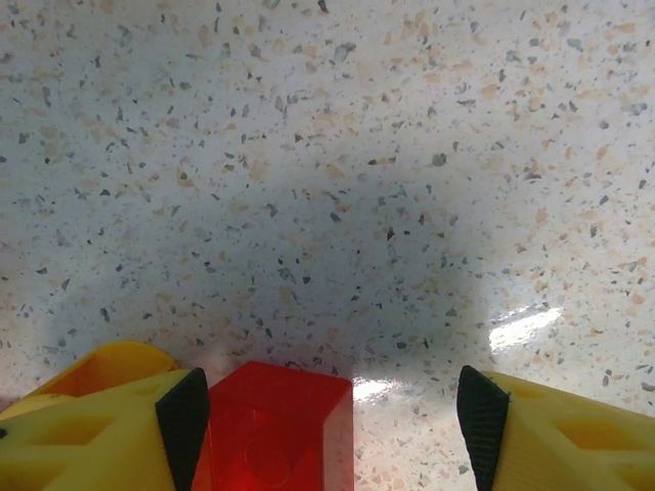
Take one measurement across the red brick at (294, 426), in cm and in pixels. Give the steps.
Actual span ≈ 3.9 cm
Edges: (209, 426), (352, 426)
Span in the image = 352 - 209 = 143 px
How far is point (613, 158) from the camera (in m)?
0.101
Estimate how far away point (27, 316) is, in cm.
11.8
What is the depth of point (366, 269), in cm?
10.9
